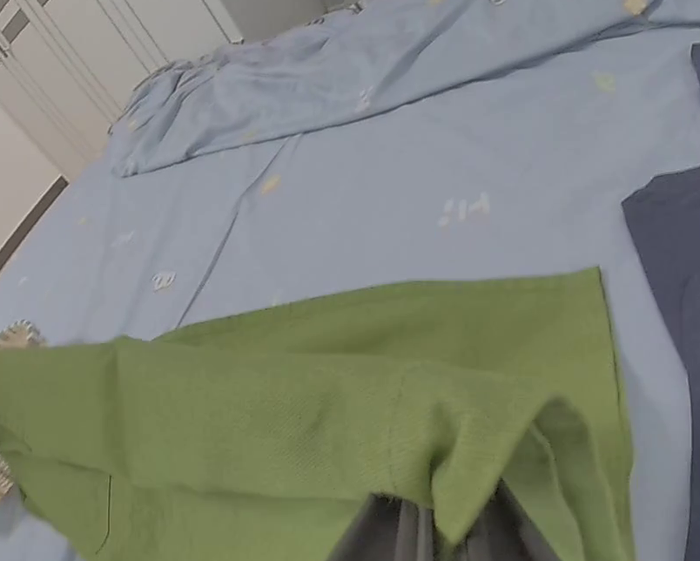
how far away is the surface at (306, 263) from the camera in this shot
~46.4 centimetres.
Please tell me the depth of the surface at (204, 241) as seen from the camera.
~59.5 centimetres.
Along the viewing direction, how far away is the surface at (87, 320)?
~63.6 centimetres.
